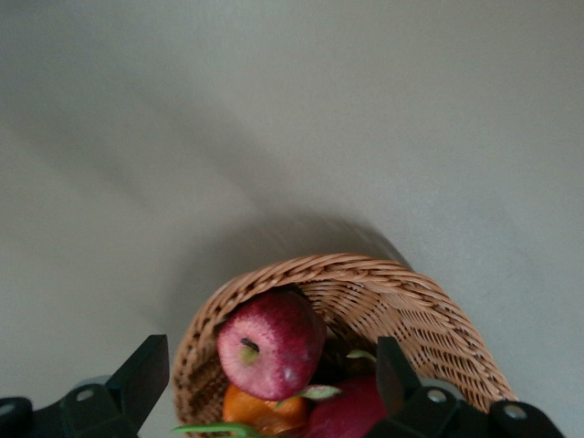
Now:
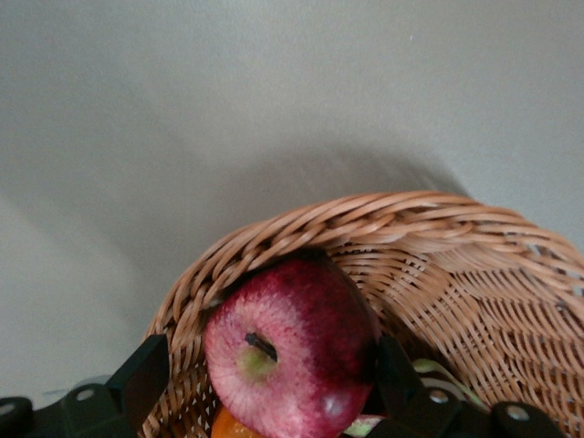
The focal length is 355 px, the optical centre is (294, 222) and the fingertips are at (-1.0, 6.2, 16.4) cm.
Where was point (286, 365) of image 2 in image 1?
[263, 354]
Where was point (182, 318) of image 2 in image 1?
[203, 331]
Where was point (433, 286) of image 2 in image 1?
[367, 302]
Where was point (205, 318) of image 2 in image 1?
[217, 330]
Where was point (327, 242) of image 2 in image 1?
[287, 283]
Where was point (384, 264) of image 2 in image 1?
[333, 288]
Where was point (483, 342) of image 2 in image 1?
[405, 337]
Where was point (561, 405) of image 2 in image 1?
[454, 374]
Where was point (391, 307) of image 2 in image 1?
[340, 317]
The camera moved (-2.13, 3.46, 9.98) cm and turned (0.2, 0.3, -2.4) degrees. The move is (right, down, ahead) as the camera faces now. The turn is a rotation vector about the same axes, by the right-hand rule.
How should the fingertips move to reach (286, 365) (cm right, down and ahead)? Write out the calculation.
Same point in image 1: (263, 354)
Lens distortion: small
Without the rotation = (263, 354) rotated by (-0.2, -0.3, 2.4) degrees = (256, 354)
Shift in x = 256 - 286 = -30 px
Pixels from centre = 256 - 294 = -38 px
Depth = (focal length * move right - pixels from centre * move ahead) / shift = (355 * (-2.13) - (-38) * 9.98) / (-30) = (-756.15 - (-379.24)) / (-30) = -376.91 / (-30) = 12.6 cm
Right of the camera = (x - centre x) * depth / focal length = (286 - 294) * 12.6 / 355 = -0.3 cm
Down from the camera = (y - centre y) * depth / focal length = (365 - 222) * 12.6 / 355 = 5.1 cm
Offset = (right, down, depth) - fingertips = (-0.3, 5.1, 12.6) - (-1.0, 6.2, 16.4) = (0.7, -1.1, -3.8) cm
Would closing now pinch that exact spot? maybe
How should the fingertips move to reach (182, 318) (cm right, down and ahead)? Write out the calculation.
Same point in image 1: (203, 331)
Lens distortion: small
Without the rotation = (203, 331) rotated by (-0.2, -0.3, 2.4) degrees = (196, 329)
Shift in x = 196 - 182 = 14 px
Pixels from centre = 196 - 294 = -98 px
Depth = (focal length * move right - pixels from centre * move ahead) / shift = (355 * (-2.13) - (-98) * 9.98) / 14 = (-756.15 - (-978.04)) / 14 = 221.89 / 14 = 15.8 cm
Right of the camera = (x - centre x) * depth / focal length = (182 - 294) * 15.8 / 355 = -5.0 cm
Down from the camera = (y - centre y) * depth / focal length = (318 - 222) * 15.8 / 355 = 4.3 cm
Offset = (right, down, depth) - fingertips = (-5.0, 4.3, 15.8) - (-1.0, 6.2, 16.4) = (-4.0, -1.9, -0.6) cm
Would closing now pinch that exact spot? no
